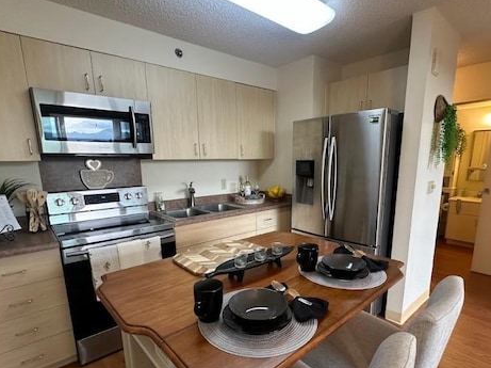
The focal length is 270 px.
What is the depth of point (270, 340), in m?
0.781
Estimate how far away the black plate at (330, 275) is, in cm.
116.7
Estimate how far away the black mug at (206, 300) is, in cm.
83.9
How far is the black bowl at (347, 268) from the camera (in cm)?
118.8
